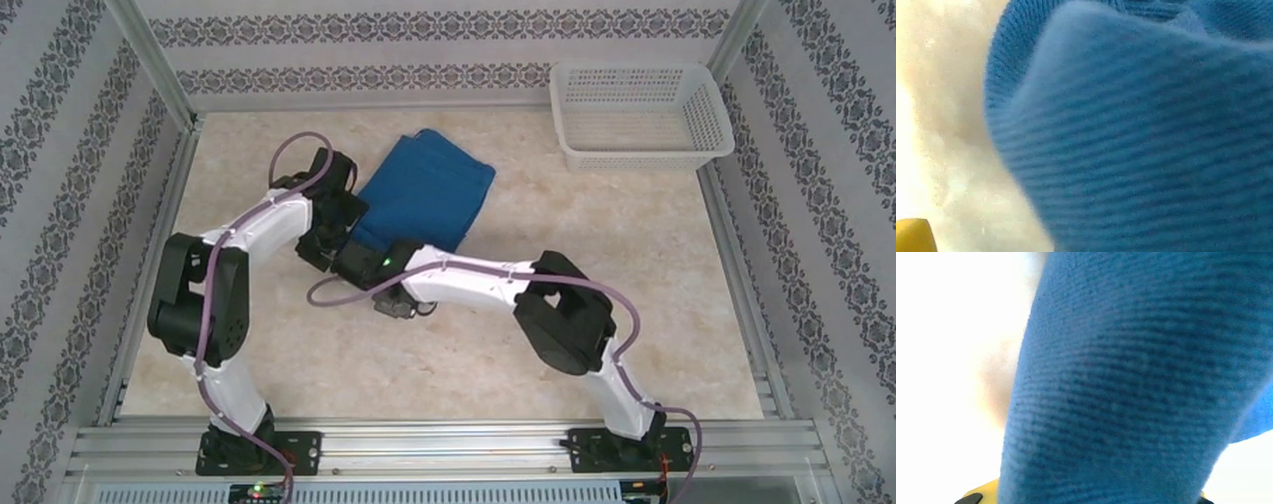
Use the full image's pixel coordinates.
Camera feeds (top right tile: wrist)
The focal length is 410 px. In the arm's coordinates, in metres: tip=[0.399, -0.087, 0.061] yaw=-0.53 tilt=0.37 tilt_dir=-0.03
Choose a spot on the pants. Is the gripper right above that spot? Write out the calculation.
Pants: pixel (1224, 152)
Where the gripper would land: (1092, 159)
Error right in the picture ≈ 0.004 m
Error up in the picture ≈ 0.033 m
Picture right, in the arm's axes = (cos(yaw), sin(yaw)) = (cos(-0.53), sin(-0.53)) = (0.863, -0.506)
Picture up, in the arm's axes = (-sin(yaw), cos(yaw)) = (0.506, 0.863)
Move = error right × picture right + error up × picture up = 0.004 × (0.863, -0.506) + 0.033 × (0.506, 0.863) = (0.020, 0.026) m
Target = tip + move = (0.399, -0.087) + (0.020, 0.026) = (0.419, -0.061) m
Distance to move = √(0.020² + 0.026²) = 0.033 m
Lined up (within 0.02 m)? 0.033 ≥ 0.02, so no
